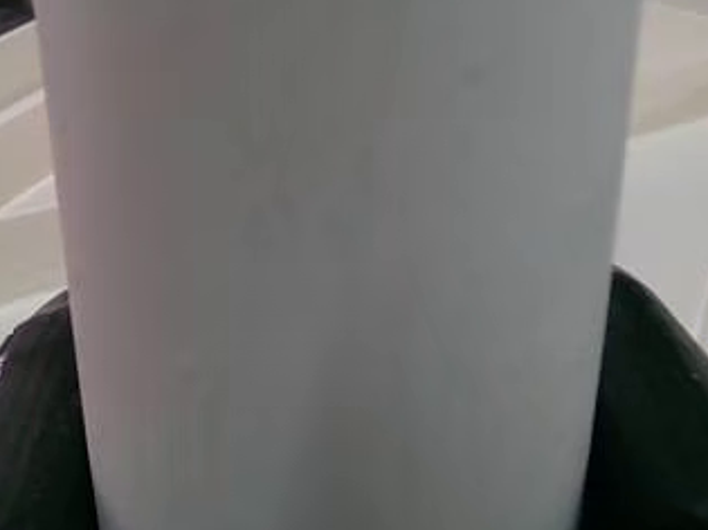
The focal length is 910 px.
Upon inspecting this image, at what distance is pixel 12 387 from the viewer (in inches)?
2.61

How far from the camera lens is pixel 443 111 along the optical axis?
53 millimetres

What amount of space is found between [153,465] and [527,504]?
0.024 metres

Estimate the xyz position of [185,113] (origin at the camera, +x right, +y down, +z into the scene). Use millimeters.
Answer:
(-10, -9, 52)

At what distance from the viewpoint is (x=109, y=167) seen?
55mm

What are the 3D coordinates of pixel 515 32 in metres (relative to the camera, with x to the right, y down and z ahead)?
(0.009, -0.013, 0.054)

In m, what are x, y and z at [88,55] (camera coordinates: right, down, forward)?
(-0.016, -0.013, 0.054)

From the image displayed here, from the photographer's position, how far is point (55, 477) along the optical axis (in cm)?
6.1

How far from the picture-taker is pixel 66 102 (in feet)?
0.184

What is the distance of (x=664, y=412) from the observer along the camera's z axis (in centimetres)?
6.5

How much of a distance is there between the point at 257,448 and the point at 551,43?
0.099 ft

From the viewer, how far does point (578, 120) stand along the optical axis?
0.057m

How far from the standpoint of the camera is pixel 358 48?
0.169 ft

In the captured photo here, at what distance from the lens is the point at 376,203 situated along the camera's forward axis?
0.053m

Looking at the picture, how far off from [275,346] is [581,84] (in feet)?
0.080

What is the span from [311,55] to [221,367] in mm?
19
